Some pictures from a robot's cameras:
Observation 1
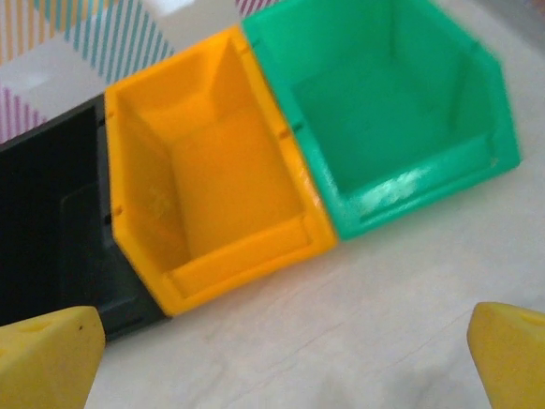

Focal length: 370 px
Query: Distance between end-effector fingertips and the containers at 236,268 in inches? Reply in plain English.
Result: 5.7 inches in a straight line.
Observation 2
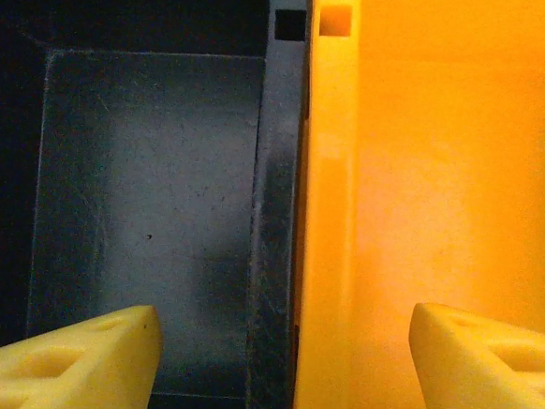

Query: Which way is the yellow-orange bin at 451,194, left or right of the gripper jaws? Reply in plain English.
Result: Looks like right.
